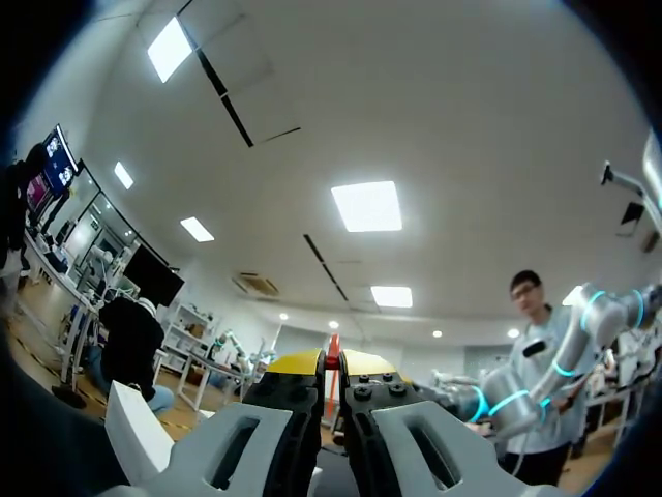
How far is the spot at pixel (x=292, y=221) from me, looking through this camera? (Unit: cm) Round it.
255 cm
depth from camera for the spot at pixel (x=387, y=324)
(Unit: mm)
4231 mm
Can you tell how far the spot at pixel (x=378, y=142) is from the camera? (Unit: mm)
1530 mm
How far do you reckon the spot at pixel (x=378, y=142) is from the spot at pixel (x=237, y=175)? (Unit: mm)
1530 mm
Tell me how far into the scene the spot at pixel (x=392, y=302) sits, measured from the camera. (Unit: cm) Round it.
354 cm
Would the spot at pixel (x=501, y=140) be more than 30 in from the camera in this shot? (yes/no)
yes
